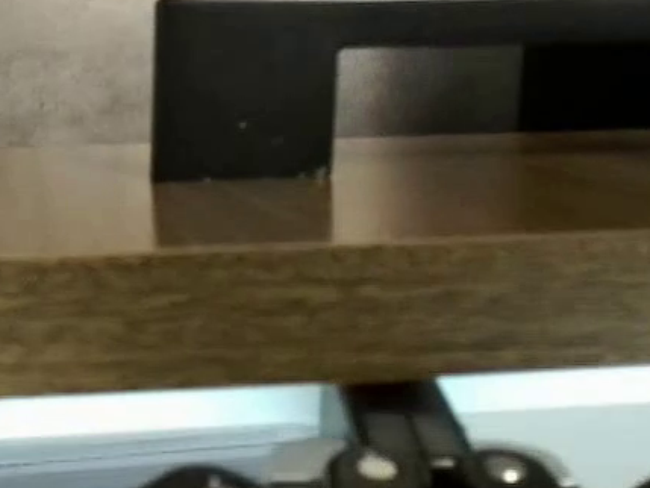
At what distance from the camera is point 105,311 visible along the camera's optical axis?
0.477 ft

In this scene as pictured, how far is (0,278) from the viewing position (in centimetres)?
14.1

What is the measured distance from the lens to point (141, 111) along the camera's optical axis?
96.4cm

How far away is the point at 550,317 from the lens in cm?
16.0

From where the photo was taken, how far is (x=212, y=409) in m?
0.162

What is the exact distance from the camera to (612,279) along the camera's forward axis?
6.37 inches

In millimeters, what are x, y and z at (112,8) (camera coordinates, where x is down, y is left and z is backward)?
(-200, 181, -940)

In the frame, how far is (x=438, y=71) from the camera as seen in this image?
1.012 meters

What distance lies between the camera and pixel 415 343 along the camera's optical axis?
0.156m

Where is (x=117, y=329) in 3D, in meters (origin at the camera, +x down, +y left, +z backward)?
(0.011, 0.028, -0.146)

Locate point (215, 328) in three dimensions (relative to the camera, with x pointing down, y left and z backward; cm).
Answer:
(1.1, 1.5, -14.9)

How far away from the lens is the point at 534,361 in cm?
16.1

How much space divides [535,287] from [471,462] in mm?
35
